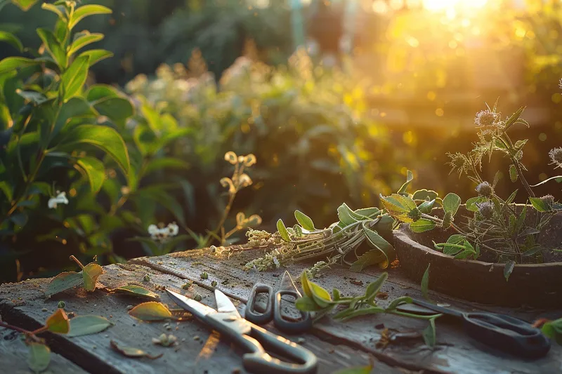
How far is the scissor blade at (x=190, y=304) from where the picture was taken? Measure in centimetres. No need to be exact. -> 80 cm
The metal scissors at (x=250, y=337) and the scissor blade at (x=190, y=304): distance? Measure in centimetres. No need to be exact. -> 9 cm
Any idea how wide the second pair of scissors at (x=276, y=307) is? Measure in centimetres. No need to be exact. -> 7 cm
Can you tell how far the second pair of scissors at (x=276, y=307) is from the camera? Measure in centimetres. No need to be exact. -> 79 cm
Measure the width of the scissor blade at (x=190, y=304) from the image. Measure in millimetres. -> 12 mm
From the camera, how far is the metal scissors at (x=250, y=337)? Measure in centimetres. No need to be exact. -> 73 cm
